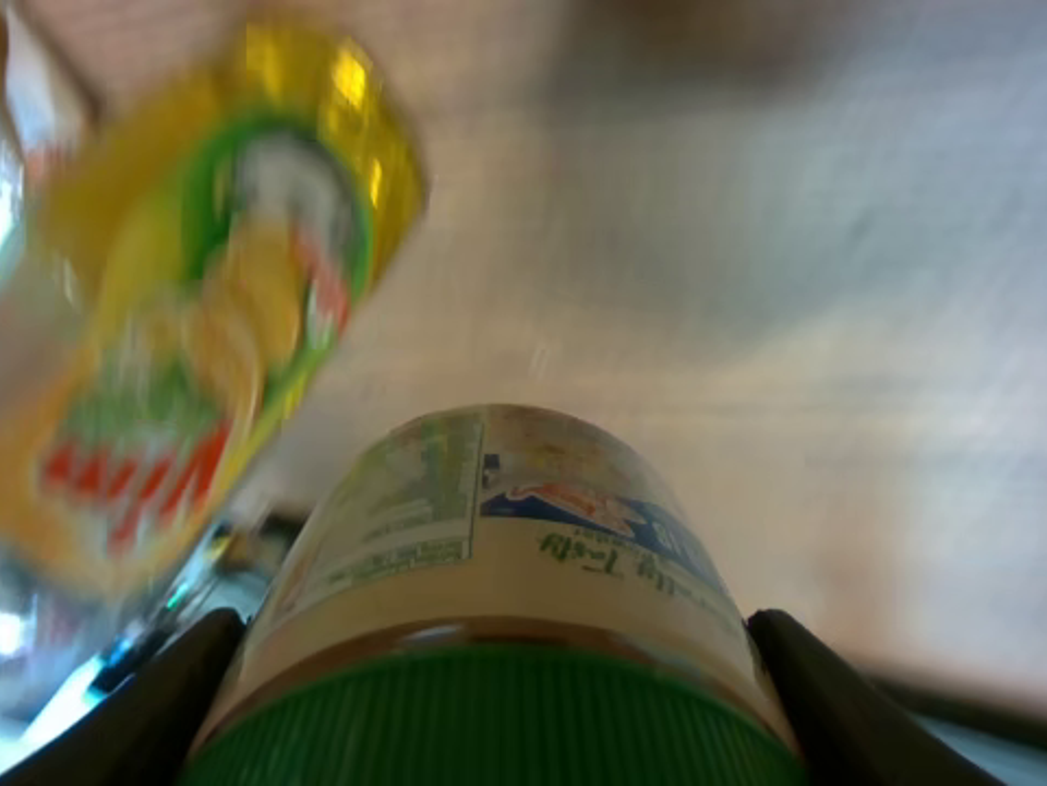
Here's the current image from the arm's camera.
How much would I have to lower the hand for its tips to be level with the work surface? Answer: 9.6 cm
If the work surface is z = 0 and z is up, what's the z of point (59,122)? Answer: 1.6 cm
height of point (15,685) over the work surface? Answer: 12.8 cm
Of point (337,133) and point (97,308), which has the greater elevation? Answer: Point (97,308)
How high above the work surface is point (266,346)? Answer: 6.1 cm
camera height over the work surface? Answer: 11.6 cm
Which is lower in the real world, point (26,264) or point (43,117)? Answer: Point (43,117)
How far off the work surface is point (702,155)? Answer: 0.0 cm
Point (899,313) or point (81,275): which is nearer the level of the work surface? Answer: Point (899,313)
